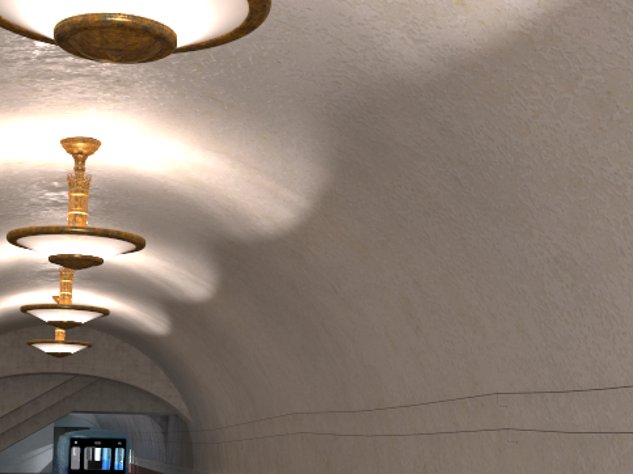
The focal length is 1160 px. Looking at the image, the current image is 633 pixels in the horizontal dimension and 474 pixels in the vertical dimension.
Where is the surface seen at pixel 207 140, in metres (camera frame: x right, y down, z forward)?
(-0.76, -0.66, 8.10)

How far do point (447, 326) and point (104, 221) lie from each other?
4897 mm

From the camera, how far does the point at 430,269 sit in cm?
760

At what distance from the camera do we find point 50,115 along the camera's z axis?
7888mm

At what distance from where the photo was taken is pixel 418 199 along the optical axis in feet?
22.9

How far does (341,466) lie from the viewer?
11.8 meters

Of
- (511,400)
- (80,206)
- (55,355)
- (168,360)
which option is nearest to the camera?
(511,400)

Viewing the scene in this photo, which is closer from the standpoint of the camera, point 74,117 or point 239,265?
point 74,117

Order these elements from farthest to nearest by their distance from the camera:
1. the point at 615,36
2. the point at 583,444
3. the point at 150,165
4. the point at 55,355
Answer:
the point at 55,355 > the point at 150,165 > the point at 583,444 > the point at 615,36

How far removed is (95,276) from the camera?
51.0 ft

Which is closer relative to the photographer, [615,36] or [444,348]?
[615,36]

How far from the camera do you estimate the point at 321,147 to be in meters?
7.26

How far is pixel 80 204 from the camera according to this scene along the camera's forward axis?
333 inches

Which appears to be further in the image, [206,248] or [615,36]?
[206,248]

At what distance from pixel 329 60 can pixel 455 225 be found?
137 cm

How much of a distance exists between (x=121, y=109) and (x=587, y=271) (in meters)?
3.42

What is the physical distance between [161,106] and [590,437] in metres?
3.39

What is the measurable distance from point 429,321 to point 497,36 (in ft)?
11.4

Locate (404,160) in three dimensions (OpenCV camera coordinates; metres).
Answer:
(0.50, -0.43, 6.67)

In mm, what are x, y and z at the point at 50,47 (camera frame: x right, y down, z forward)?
(-1488, -1055, 6531)

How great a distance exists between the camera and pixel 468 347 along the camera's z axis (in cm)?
772

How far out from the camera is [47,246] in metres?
8.21

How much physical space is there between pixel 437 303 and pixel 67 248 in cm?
263
